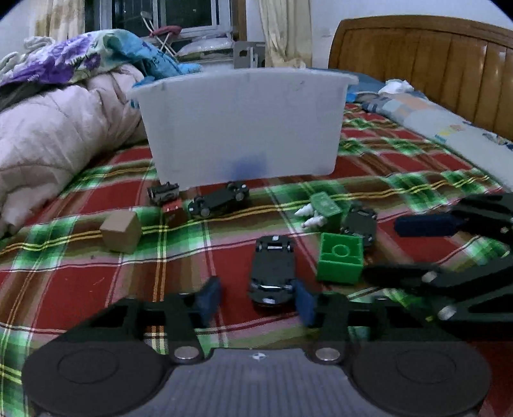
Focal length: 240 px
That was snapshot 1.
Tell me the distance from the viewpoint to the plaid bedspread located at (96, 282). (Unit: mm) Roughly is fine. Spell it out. One hundred sixty-six millimetres.
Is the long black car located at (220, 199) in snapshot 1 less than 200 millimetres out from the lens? No.
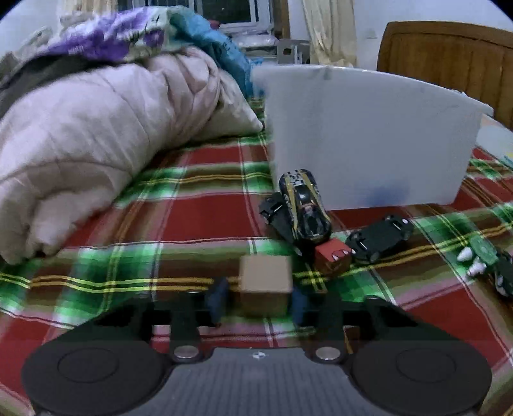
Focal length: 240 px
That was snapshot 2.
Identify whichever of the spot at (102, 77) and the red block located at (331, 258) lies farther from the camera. The spot at (102, 77).
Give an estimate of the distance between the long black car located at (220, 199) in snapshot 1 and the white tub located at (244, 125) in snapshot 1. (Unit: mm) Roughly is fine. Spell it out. Ninety millimetres.
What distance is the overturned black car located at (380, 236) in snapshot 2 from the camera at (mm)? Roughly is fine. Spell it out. One hundred seventy-five millimetres.
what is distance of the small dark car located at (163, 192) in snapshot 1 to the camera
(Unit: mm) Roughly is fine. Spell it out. Two hundred twenty-nine millimetres.
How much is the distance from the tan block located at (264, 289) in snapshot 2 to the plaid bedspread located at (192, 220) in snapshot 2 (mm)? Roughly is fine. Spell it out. One hundred twenty-three millimetres.
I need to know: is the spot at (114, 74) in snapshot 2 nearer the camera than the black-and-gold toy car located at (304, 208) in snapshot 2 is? No.
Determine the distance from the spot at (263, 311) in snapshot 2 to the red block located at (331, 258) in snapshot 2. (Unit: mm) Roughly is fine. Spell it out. Sixty millimetres.
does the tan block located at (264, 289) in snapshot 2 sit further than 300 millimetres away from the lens No.
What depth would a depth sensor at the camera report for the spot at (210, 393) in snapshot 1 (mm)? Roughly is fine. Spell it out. Forty-three millimetres.
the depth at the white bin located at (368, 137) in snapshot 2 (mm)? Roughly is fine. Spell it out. One hundred seventy-seven millimetres.
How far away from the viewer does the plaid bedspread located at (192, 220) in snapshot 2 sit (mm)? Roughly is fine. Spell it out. Two hundred twenty-five millimetres.
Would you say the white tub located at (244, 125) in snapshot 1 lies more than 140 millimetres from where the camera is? Yes.
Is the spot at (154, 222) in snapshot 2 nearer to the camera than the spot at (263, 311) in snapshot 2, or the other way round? The spot at (263, 311) in snapshot 2.
